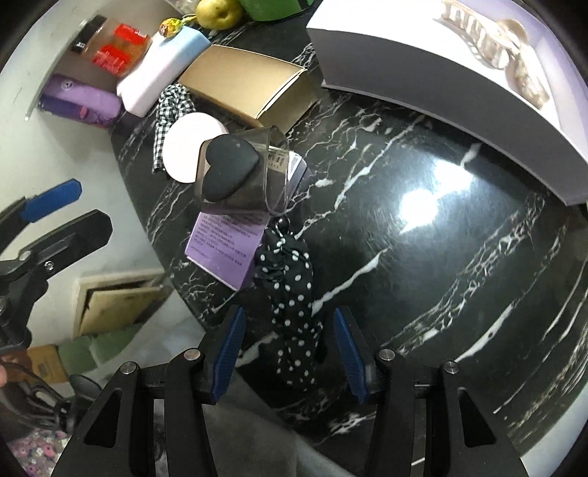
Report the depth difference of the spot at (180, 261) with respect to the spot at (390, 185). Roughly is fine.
0.07 m
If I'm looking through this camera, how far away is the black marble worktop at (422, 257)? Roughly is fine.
0.12 m
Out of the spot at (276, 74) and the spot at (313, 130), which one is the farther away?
the spot at (313, 130)
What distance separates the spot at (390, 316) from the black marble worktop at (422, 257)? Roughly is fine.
0.04 m
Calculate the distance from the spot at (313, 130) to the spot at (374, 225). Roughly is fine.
0.08 m
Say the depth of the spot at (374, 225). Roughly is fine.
0.13 m
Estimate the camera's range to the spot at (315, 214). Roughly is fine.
0.15 m
